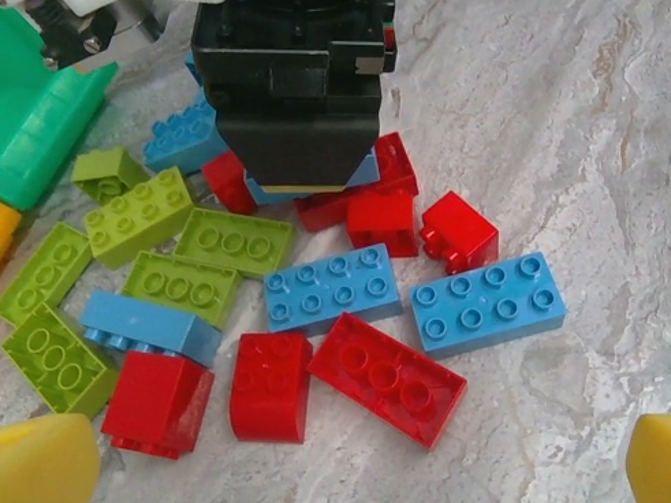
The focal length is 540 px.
If a horizontal line sweeps up the photo from its bottom edge, which would it touch first, the lime green lego at [70, 372] or the lime brick at [49, 274]?
The lime green lego.

If you cut out the light blue lego at [119, 321] and the blue brick at [504, 301] and pasted them in a row reversing their left-to-right order, which would be leftmost, the light blue lego at [119, 321] or the blue brick at [504, 301]?
The blue brick.

Keeping the lime green lego at [70, 372] visible while masking the blue brick at [504, 301], from which side of the image should a card slide in: right or left?
Right.

With the picture turned half a revolution, where would the lime green lego at [70, 372] lie relative to the gripper, left or right?
Right.

